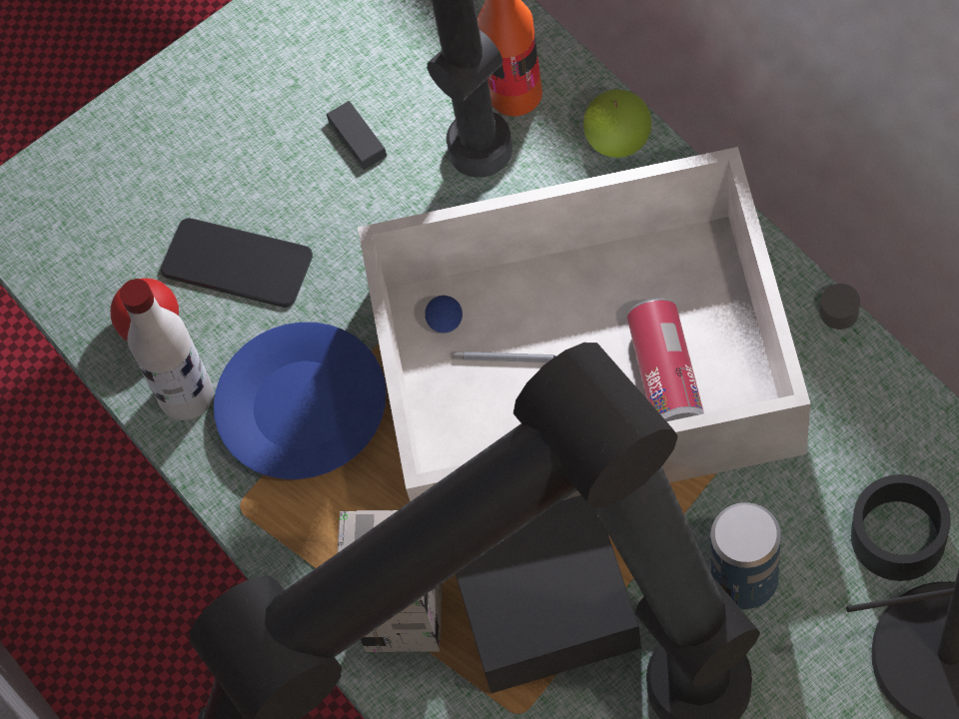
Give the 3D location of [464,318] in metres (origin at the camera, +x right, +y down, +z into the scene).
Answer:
(-0.016, -0.044, 2.377)

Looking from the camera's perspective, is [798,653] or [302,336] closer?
[798,653]

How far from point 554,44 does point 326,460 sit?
1.854 ft

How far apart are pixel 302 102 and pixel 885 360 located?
717 mm

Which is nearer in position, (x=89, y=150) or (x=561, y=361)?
(x=561, y=361)

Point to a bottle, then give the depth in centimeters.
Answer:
(166, 355), 223.4 centimeters

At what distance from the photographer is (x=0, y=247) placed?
2.479m

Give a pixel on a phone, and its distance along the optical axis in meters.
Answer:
[237, 262], 2.431 meters

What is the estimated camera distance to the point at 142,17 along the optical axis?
3.534m

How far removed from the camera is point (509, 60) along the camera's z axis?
7.845ft

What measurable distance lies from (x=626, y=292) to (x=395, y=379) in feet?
0.977

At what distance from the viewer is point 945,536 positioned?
7.118 feet

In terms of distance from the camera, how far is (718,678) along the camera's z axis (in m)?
2.081

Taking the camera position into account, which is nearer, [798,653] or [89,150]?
[798,653]

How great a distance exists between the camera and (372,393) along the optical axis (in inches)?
91.94

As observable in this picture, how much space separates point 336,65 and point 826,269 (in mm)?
619

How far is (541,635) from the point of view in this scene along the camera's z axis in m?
2.146

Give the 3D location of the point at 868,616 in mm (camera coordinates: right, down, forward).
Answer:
(381, 252, 2192)

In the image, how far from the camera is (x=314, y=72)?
8.339 ft
